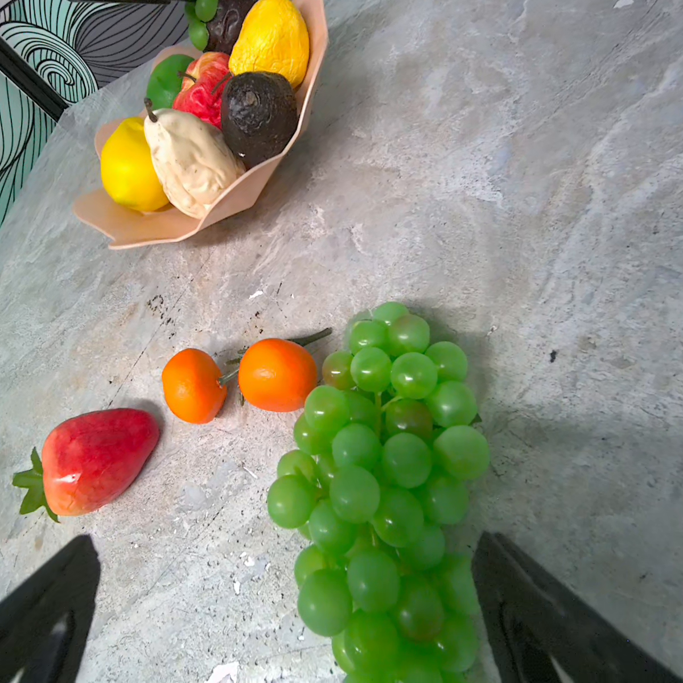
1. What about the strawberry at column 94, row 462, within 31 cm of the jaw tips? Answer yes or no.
Yes.
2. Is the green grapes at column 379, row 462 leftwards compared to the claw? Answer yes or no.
No.
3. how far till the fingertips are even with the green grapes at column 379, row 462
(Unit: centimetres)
4.6
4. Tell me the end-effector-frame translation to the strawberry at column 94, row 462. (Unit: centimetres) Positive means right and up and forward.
[-11.4, -8.3, 11.7]
